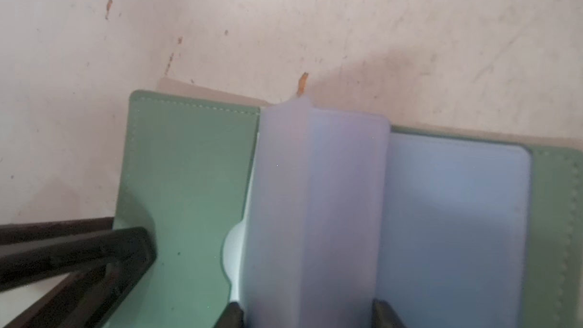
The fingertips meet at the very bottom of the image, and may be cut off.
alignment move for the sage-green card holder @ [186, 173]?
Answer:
4.7 centimetres to the left; 1.5 centimetres up
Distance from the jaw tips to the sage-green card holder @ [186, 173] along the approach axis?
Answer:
about 5.1 centimetres
